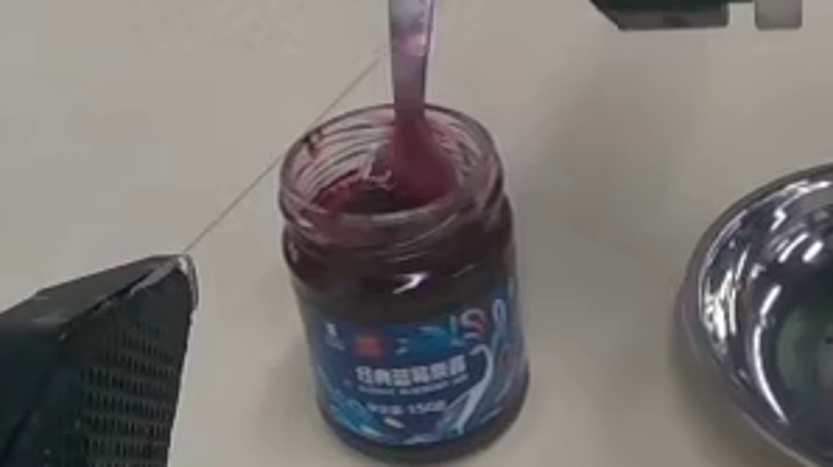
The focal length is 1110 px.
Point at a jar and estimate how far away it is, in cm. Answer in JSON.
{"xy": [406, 283], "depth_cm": 25.4}
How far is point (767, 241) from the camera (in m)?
0.32
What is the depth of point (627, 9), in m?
0.24
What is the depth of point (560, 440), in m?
0.29
